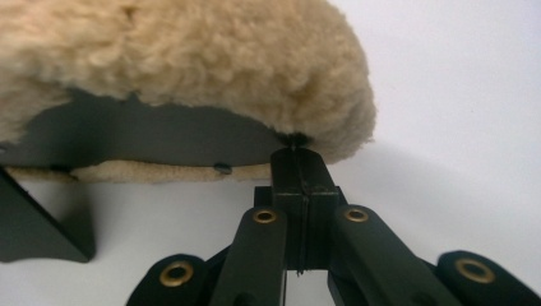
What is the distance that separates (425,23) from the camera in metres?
0.23

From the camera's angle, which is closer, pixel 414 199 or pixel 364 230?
pixel 364 230

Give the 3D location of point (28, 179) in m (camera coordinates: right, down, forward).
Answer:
(-0.154, 0.017, 0.176)

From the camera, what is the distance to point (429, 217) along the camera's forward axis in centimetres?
15.6

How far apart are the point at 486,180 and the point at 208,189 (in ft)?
0.55

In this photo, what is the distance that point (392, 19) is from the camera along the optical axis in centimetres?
23.2

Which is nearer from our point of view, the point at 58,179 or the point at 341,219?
the point at 341,219

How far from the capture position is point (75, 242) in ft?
0.48

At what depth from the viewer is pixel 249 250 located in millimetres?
60

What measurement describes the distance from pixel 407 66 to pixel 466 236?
4.88 inches

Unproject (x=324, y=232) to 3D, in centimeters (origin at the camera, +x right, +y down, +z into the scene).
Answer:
(1.6, 2.3, 8.0)

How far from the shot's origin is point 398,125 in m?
0.18

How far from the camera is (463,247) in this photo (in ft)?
0.48

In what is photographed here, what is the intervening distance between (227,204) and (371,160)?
0.09 metres

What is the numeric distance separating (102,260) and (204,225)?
2.27 inches

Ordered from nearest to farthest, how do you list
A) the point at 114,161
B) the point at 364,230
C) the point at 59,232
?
1. the point at 364,230
2. the point at 59,232
3. the point at 114,161

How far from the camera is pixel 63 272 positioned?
0.15 meters

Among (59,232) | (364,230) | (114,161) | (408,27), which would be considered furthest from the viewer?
(408,27)

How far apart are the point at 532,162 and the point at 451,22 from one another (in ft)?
0.42

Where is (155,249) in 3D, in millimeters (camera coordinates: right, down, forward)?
(-63, 53, 152)

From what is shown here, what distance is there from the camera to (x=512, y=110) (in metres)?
0.19

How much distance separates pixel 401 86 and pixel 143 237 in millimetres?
197

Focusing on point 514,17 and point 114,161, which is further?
point 514,17
